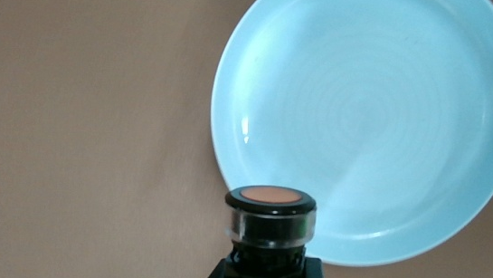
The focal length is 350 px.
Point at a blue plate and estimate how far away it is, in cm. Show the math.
Position in the image: (368, 93)
Endpoints: (253, 3), (488, 199)
Apparent span = sqrt((488 - 253)**2 + (199 - 3)**2) = 306 px
Real span ~ 18.4 cm
Distance from the camera = focal length * real span / apparent span = 350 * 18.4 / 306 = 21.0 cm
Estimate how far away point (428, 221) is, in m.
0.230
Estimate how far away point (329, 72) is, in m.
0.209
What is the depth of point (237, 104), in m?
0.208
